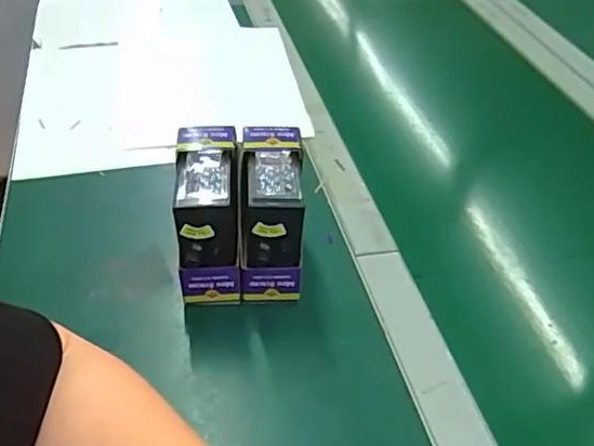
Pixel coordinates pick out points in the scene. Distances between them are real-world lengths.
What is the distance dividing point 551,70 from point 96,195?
1.860ft

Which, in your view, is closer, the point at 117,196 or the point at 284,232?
the point at 284,232

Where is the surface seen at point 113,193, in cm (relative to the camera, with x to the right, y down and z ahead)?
(-17.4, -2.8, 59.6)

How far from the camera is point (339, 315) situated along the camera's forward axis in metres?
0.497

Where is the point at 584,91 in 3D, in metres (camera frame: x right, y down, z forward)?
(0.344, -0.157, 0.771)

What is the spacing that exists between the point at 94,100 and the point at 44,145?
0.240ft

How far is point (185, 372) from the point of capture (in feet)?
1.475

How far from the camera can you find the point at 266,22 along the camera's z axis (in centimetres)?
89.8

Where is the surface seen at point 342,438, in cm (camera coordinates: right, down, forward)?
(2.9, 13.9, 41.4)

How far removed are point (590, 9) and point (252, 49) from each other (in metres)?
0.649

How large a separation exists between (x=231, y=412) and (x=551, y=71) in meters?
0.607

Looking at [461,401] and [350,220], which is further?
[350,220]

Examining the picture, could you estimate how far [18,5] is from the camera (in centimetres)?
132.4

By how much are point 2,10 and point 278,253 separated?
118.0cm

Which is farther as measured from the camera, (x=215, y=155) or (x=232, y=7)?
(x=232, y=7)

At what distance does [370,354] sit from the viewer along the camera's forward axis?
46.8 cm

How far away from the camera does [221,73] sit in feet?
2.976

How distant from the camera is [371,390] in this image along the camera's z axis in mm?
444

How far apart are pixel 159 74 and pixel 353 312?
2.022 feet

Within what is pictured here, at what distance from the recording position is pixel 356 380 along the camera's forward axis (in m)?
0.449

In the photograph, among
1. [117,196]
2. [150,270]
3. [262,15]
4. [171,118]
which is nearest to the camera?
[150,270]

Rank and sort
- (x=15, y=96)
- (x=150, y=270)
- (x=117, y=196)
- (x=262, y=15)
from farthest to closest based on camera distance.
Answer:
1. (x=15, y=96)
2. (x=262, y=15)
3. (x=117, y=196)
4. (x=150, y=270)

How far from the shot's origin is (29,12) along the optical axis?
1.324 meters
